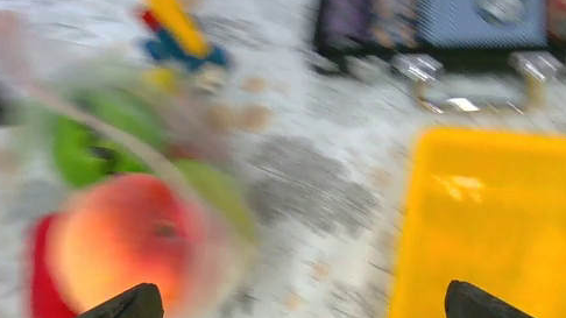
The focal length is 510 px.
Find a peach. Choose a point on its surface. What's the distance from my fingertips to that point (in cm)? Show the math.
Where the fingertips would meet: at (302, 295), depth ~ 14.9 cm
Peach: at (120, 238), depth ~ 23.1 cm
Forward = object depth - fingertip depth = 23.1 - 14.9 = 8.2 cm
Right of the fingertips ~ -8.4 cm
Down from the fingertips ~ -1.6 cm
Total distance = sqrt(forward**2 + right**2 + down**2) = sqrt(8.2**2 + (-8.4)**2 + (-1.6)**2) = 11.8 cm
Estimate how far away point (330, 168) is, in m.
0.46
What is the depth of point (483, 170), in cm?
40.6
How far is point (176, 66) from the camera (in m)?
0.50
